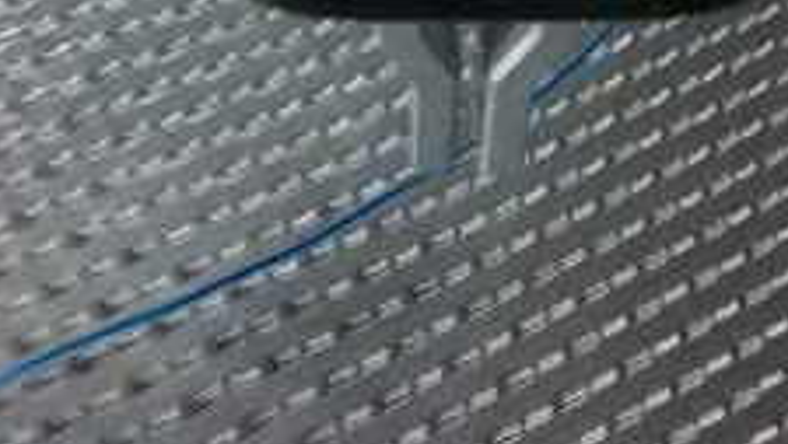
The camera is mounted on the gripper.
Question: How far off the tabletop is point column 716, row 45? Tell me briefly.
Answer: Its height is 0.0 inches.

